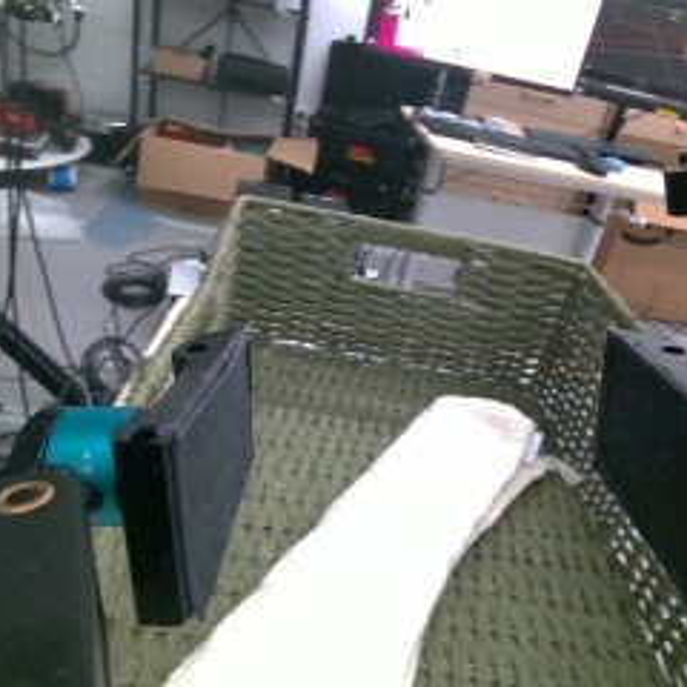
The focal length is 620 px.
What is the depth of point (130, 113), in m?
2.929
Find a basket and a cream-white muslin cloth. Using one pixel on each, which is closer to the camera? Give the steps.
Basket: pixel (562, 614), depth ≈ 31.7 cm
Cream-white muslin cloth: pixel (327, 628), depth ≈ 25.9 cm
Depths: 25.9 < 31.7
Closer: cream-white muslin cloth
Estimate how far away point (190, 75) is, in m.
2.869
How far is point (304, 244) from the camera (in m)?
0.454
